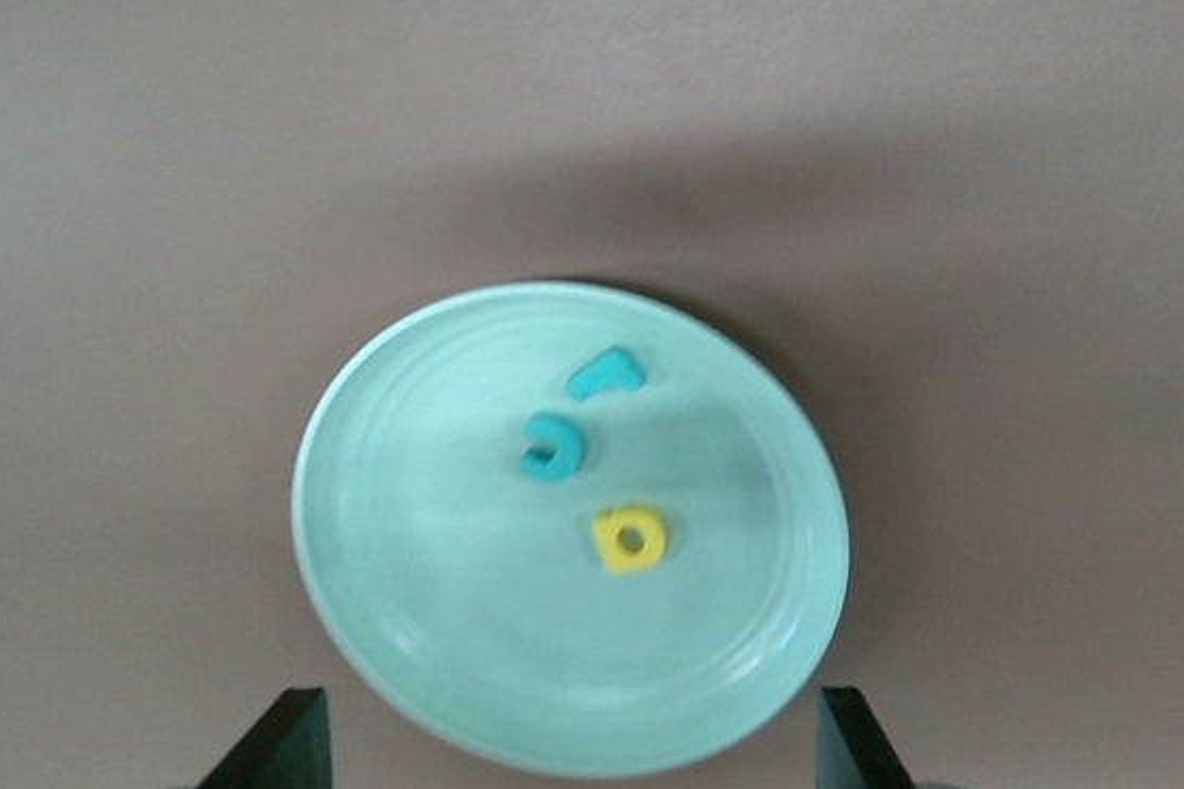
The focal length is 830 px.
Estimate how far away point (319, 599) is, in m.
0.30
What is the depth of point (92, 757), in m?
0.39
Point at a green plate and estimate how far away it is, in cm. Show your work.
Pixel: (366, 576)
Endpoints: (293, 530), (847, 530)
Apparent span = 847 − 293 = 554 px
Real span ≈ 19.4 cm
Distance = focal length × real span ÷ apparent span = 830 × 19.4 ÷ 554 = 29.1 cm
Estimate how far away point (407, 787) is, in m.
0.37
